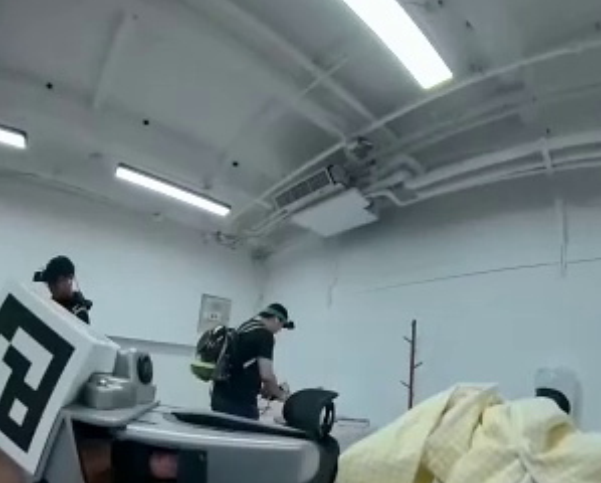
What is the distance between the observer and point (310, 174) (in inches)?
128.49

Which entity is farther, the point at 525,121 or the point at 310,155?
the point at 310,155

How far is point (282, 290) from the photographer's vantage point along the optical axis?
14.908 feet

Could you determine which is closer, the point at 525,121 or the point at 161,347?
the point at 525,121

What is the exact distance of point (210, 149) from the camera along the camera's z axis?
356.6 cm

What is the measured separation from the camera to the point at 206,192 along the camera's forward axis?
382.0 cm

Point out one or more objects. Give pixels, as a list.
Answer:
- garment [503,451]

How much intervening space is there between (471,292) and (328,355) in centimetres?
176.9

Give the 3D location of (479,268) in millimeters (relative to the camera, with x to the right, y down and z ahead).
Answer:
(1386, 147, 2155)

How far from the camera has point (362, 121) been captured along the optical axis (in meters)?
2.855

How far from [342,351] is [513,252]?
6.497ft

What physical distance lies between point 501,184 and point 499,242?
0.574 m

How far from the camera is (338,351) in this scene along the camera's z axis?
10.258 ft

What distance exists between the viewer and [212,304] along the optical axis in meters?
4.497

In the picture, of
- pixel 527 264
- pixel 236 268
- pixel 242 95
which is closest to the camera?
pixel 527 264

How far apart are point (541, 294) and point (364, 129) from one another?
172.5 centimetres

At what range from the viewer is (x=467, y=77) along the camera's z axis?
1619 millimetres

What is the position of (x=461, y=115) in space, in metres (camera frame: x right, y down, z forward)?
(1.102, -1.029, 2.153)
